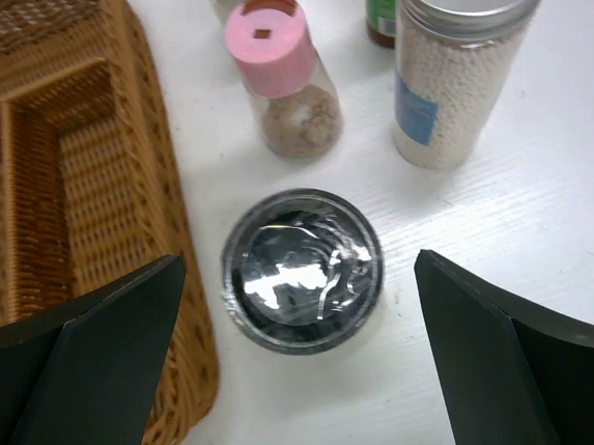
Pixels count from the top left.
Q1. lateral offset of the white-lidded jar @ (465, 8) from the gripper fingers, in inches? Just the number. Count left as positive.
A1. -2.5

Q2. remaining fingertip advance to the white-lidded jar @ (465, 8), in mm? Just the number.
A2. 73

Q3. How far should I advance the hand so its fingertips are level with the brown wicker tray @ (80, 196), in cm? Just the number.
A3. 13.8

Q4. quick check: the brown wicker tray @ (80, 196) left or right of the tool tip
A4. left

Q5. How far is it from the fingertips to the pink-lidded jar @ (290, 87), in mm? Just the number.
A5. 122

